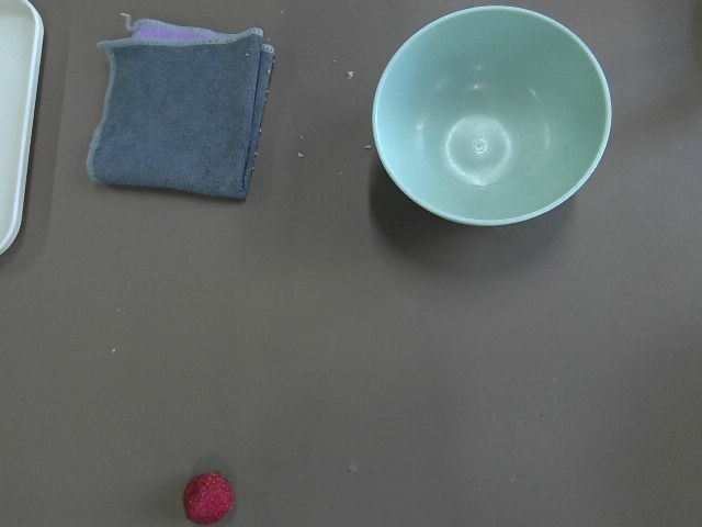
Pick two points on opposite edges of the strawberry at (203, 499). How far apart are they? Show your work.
Real size ≈ 3.0 cm
Edge pixels: (183, 504), (232, 493)
Apparent size = sqrt((232 - 183)^2 + (504 - 493)^2) = 50 px
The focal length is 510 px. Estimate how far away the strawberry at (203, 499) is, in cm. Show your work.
Distance from the camera = focal length * real size / apparent size = 510 * 3.0 / 50 = 30.6 cm
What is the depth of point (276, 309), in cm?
35.4
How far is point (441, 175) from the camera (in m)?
0.337
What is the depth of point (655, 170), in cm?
33.0
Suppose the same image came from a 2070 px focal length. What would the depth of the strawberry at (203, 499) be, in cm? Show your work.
Distance from the camera = focal length * real size / apparent size = 2070 * 3.0 / 50 = 124.2 cm
